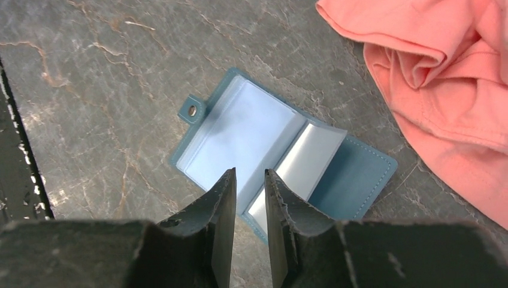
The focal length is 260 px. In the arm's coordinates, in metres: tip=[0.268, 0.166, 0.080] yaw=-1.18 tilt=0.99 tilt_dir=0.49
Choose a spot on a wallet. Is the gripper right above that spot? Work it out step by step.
Wallet: pixel (251, 133)
Spot straight below the gripper: (263, 172)
Offset right in the picture ≈ -0.009 m
Offset up in the picture ≈ 0.032 m
Picture right, in the arm's axes = (cos(yaw), sin(yaw)) = (cos(-1.18), sin(-1.18)) = (0.381, -0.925)
Picture up, in the arm's axes = (-sin(yaw), cos(yaw)) = (0.925, 0.381)
Move = offset right · picture right + offset up · picture up = -0.009 · (0.381, -0.925) + 0.032 · (0.925, 0.381) = (0.026, 0.021) m
Target = tip + move = (0.268, 0.166) + (0.026, 0.021) = (0.294, 0.187) m
Length of the move = √(0.026² + 0.021²) = 0.033 m
Lined up (within 0.02 m)? 0.033 ≥ 0.02, so no
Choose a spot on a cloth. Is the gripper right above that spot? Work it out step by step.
Cloth: pixel (432, 41)
Spot straight below the gripper: (263, 172)
Offset right in the picture ≈ 0.115 m
Offset up in the picture ≈ 0.085 m
Picture right, in the arm's axes = (cos(yaw), sin(yaw)) = (cos(-1.18), sin(-1.18)) = (0.381, -0.925)
Picture up, in the arm's axes = (-sin(yaw), cos(yaw)) = (0.925, 0.381)
Move = offset right · picture right + offset up · picture up = 0.115 · (0.381, -0.925) + 0.085 · (0.925, 0.381) = (0.122, -0.074) m
Target = tip + move = (0.268, 0.166) + (0.122, -0.074) = (0.390, 0.092) m
Length of the move = √(0.122² + (-0.074)²) = 0.143 m
Lined up (within 0.02 m)? 0.143 ≥ 0.02, so no
